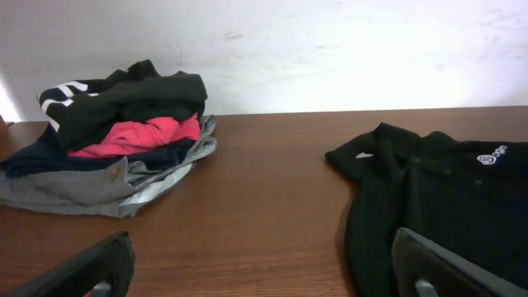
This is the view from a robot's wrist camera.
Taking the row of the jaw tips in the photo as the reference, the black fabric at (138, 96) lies above it.
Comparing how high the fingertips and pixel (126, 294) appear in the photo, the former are higher.
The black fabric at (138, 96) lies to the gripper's left.
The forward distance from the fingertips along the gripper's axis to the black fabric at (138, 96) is 294 mm.
